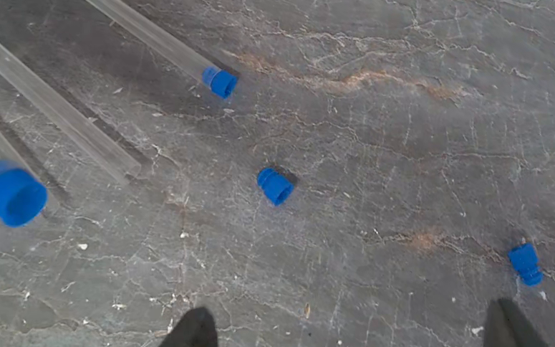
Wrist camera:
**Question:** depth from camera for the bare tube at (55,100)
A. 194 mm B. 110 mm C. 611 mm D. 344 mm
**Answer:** D. 344 mm

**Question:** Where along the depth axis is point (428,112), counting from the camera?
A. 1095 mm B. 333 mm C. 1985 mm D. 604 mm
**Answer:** B. 333 mm

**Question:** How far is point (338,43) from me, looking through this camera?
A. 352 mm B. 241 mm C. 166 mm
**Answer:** A. 352 mm

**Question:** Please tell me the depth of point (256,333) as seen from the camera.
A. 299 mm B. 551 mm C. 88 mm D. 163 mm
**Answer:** A. 299 mm

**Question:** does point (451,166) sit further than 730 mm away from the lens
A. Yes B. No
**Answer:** B. No

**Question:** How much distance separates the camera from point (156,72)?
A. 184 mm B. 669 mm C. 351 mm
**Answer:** C. 351 mm

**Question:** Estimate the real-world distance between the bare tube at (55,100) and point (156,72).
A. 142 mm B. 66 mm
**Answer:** B. 66 mm

